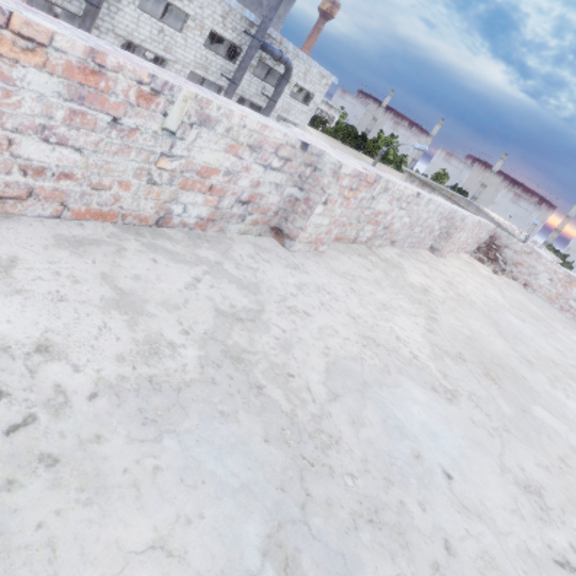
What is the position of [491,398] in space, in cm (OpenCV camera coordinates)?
(143, 76, 334)

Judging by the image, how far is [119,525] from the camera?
46.9 inches

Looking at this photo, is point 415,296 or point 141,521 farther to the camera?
point 415,296

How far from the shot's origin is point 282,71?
30348mm

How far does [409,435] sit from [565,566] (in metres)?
0.80

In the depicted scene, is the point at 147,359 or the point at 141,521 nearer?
the point at 141,521

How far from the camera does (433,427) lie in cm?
250

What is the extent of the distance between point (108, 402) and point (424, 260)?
18.8ft

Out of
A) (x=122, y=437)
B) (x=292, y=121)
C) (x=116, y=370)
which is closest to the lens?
(x=122, y=437)

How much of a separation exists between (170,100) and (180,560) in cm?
186

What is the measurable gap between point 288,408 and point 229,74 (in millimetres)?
29122

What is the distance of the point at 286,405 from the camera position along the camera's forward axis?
77.2 inches

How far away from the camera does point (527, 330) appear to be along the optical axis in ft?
20.8

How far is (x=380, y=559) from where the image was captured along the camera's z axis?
1.56 metres

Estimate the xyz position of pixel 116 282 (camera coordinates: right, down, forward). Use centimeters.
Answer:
(-74, -3, 202)

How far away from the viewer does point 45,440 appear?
126 cm

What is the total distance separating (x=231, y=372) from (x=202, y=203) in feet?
4.19

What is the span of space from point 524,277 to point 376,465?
10292 mm

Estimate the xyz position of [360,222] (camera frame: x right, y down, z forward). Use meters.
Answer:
(0.76, -0.70, 4.80)

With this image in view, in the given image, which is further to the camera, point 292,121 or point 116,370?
point 292,121

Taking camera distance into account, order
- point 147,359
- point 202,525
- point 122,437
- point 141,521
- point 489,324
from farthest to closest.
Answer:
1. point 489,324
2. point 147,359
3. point 122,437
4. point 202,525
5. point 141,521

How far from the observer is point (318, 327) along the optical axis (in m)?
2.76

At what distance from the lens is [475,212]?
4606 centimetres
